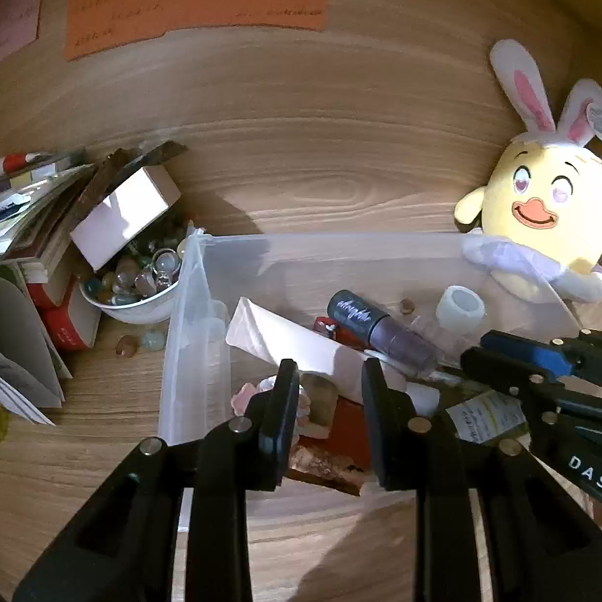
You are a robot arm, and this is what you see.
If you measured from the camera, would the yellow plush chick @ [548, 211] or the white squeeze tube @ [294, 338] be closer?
the white squeeze tube
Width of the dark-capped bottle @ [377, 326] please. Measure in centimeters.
roughly 2.5 cm
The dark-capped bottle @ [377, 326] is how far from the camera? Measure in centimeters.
roughly 19.9 cm
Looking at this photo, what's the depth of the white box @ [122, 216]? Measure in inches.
roughly 6.0 in
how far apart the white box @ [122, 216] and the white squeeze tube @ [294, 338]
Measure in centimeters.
roughly 13.7 cm
